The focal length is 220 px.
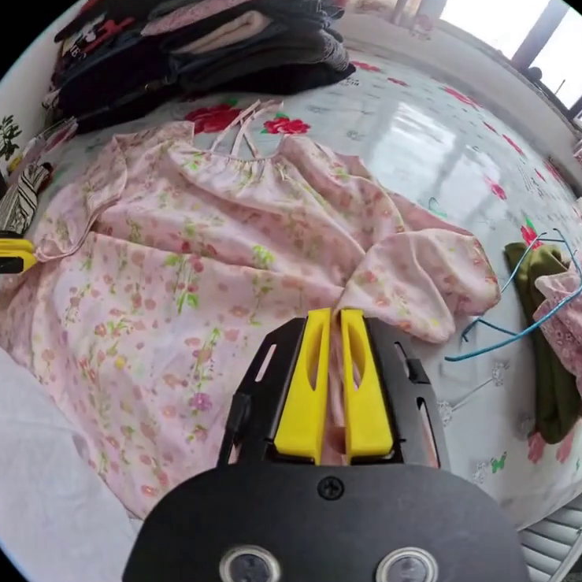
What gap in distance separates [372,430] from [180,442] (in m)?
0.18

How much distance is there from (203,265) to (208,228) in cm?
4.1

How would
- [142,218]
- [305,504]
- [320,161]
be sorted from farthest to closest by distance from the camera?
[320,161]
[142,218]
[305,504]

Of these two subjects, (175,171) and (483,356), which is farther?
(175,171)

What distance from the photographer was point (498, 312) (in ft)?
0.73

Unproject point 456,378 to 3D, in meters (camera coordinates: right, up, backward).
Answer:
(0.185, -0.095, -0.189)

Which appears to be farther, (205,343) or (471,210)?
(471,210)

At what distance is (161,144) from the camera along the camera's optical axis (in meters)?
0.28

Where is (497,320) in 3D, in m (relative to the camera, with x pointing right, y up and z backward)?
(0.285, -0.034, -0.218)

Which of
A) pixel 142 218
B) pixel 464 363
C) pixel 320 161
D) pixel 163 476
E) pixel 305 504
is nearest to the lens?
pixel 305 504

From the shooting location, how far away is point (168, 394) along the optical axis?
0.547 ft

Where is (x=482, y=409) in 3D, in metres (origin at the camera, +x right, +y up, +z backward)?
(0.228, -0.138, -0.174)

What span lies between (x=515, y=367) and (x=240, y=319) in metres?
0.37

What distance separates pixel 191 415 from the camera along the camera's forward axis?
16.3 cm

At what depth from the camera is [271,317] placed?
0.20m

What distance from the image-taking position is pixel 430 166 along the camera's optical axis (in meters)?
0.33

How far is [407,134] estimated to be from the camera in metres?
0.37

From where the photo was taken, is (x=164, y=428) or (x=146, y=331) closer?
(x=164, y=428)

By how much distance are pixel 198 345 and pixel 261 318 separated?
0.06m

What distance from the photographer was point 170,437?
0.15 metres

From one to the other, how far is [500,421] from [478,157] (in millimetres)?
621

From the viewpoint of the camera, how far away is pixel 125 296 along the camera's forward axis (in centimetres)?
21.1

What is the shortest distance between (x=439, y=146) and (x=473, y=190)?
0.14 meters
